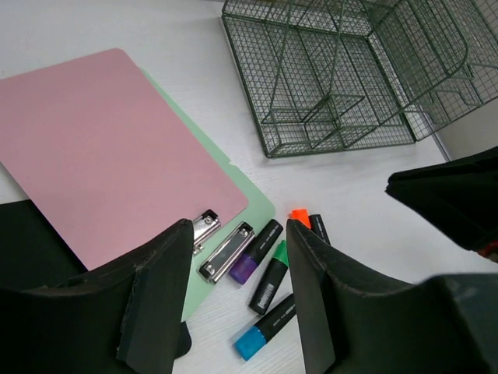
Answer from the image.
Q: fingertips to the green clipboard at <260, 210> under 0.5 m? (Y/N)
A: Y
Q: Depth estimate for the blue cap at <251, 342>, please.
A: about 0.366 m
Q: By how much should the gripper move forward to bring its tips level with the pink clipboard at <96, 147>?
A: about 0.204 m
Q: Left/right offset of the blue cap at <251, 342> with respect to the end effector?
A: 0.007 m to the right
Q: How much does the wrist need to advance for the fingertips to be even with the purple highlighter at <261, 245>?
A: about 0.125 m
